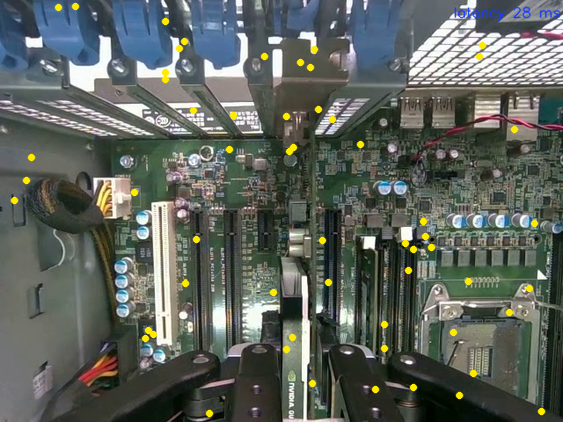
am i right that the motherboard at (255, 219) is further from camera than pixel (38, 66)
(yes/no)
yes
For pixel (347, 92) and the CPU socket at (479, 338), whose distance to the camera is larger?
CPU socket at (479, 338)
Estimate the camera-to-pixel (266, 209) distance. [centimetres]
21.2
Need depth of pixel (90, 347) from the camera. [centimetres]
20.0
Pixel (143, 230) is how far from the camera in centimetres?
20.9
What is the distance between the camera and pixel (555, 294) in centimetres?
21.8
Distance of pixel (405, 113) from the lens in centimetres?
19.4
